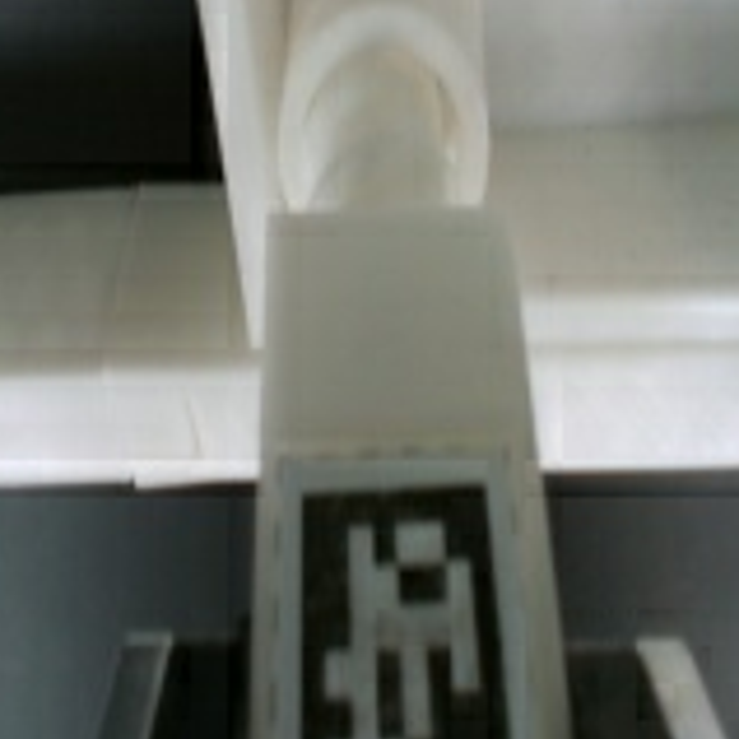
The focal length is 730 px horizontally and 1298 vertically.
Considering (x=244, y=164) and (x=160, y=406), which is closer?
(x=244, y=164)

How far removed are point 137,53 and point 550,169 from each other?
83 mm

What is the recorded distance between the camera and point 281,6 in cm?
12.9

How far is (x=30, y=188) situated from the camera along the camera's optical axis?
162mm

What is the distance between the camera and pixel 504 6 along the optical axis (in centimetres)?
13.5

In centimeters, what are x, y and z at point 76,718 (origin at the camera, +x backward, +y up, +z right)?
(-28.3, -7.5, -11.2)

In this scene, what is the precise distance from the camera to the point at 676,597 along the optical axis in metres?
0.226

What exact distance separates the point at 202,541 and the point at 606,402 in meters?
0.130

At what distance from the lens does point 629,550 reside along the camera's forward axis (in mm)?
216

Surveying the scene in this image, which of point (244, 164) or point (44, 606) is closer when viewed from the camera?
point (244, 164)

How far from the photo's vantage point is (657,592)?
225mm

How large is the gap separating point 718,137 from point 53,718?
254 mm

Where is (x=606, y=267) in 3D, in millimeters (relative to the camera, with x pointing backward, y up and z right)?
(-133, 10, 42)

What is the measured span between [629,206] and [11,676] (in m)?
0.236

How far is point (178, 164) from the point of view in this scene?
0.157 meters

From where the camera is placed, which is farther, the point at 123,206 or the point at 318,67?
the point at 123,206

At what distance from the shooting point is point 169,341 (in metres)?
0.145

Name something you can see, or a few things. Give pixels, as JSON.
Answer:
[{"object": "leg", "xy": [388, 350]}]
